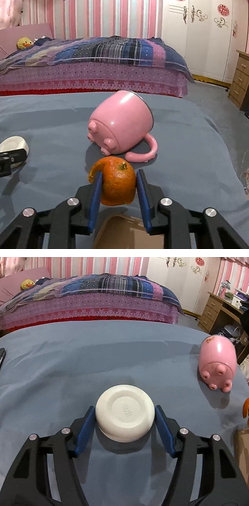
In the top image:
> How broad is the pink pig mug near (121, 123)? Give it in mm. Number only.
90
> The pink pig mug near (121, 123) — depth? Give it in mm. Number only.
181
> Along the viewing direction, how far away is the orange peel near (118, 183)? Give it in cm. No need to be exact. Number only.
11
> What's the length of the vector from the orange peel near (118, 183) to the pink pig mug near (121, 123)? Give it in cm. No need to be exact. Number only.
9
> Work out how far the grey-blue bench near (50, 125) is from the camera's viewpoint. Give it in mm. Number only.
259
